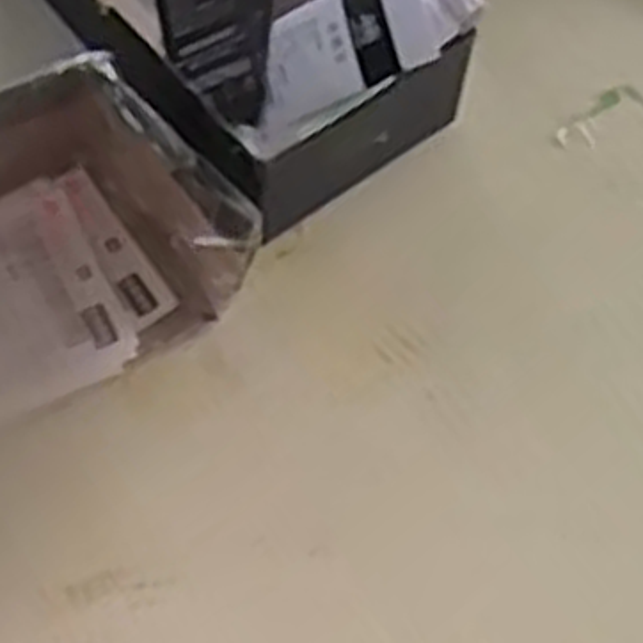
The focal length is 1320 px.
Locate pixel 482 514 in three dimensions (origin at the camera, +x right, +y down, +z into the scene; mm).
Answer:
(57, 69, 484)

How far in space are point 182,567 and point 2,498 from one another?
71 millimetres

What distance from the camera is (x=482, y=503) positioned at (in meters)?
0.486

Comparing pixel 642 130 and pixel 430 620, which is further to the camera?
pixel 642 130

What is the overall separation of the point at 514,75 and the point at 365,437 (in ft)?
0.566

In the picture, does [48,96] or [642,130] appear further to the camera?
[642,130]

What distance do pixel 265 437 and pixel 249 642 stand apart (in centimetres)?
7.5

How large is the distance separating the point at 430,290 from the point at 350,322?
35 mm

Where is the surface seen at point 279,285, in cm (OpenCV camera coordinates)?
(-1.7, -1.4, 51.7)

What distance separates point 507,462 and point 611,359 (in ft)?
0.192

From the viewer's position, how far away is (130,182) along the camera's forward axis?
0.507m

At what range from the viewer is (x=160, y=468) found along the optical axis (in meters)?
0.480

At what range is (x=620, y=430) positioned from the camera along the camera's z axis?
1.634ft

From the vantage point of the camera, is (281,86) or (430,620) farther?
(281,86)

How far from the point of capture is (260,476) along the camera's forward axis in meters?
0.484

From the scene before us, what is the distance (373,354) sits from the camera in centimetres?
50.7

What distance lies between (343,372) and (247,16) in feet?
0.487

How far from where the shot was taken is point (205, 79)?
1.730 ft

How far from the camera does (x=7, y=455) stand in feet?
1.585

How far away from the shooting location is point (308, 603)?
1.528 ft

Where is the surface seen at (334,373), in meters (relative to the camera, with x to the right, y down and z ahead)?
(0.005, 0.020, 0.503)
